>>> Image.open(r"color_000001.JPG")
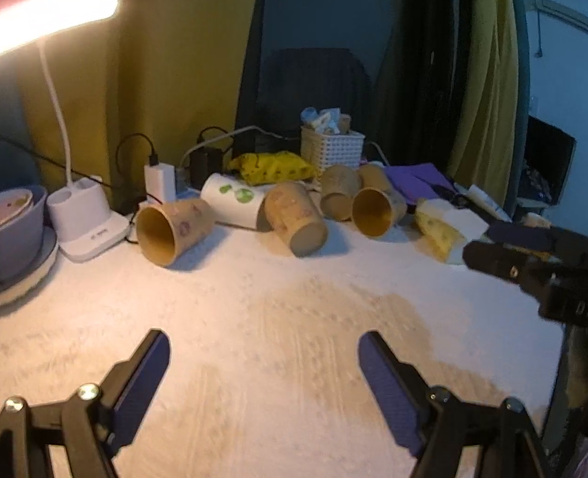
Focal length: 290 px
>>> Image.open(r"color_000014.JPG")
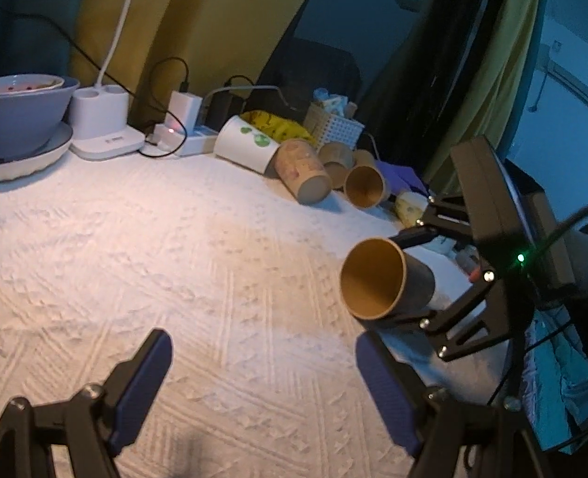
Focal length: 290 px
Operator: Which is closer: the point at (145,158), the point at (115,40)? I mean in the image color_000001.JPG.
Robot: the point at (115,40)
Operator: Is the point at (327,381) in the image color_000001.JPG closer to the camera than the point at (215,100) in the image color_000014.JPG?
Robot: yep
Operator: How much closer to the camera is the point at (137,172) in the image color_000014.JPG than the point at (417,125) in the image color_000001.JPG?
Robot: 27.9 inches
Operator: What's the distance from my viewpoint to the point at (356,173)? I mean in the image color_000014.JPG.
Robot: 18.5 inches
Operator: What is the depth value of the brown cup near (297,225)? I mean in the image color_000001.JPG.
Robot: 13.0 inches
